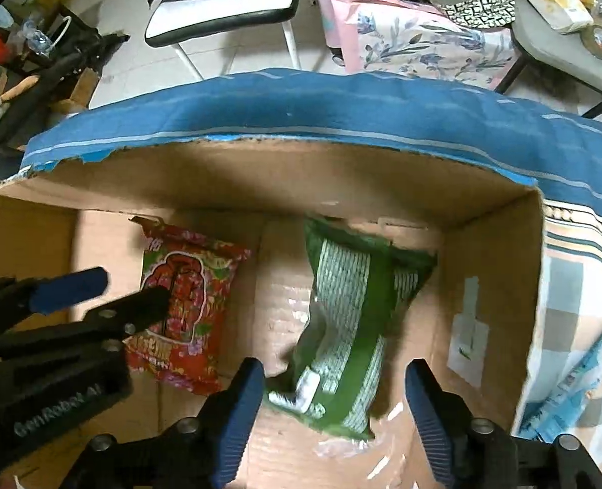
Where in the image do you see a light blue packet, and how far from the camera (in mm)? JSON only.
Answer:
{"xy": [573, 387], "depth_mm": 147}

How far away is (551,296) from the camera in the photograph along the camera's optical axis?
164mm

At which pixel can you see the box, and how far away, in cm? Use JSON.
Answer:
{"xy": [496, 296], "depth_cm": 10.5}

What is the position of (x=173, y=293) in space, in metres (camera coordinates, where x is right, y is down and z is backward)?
(-0.082, 0.029, -0.185)

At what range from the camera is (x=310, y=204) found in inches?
6.50

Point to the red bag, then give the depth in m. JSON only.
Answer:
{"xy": [190, 306], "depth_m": 0.184}

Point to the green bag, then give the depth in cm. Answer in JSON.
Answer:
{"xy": [346, 321], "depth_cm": 14.1}

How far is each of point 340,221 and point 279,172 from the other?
0.249 ft

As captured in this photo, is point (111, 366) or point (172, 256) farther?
point (172, 256)

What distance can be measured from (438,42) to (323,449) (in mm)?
886

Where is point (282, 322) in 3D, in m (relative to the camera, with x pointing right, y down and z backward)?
(-0.012, 0.050, -0.196)

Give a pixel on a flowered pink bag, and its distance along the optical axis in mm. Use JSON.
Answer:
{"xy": [427, 45], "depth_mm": 654}

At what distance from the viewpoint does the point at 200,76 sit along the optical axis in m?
0.924

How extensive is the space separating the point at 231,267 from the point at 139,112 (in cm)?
18.0

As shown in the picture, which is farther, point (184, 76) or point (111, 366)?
point (184, 76)

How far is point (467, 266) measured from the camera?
141 mm

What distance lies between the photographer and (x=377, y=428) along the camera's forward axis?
0.178 meters

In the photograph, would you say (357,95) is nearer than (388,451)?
No

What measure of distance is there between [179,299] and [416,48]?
0.846m

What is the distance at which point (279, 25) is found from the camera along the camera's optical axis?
1.031 m

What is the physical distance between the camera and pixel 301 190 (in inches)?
5.65

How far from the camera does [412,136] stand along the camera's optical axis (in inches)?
7.63
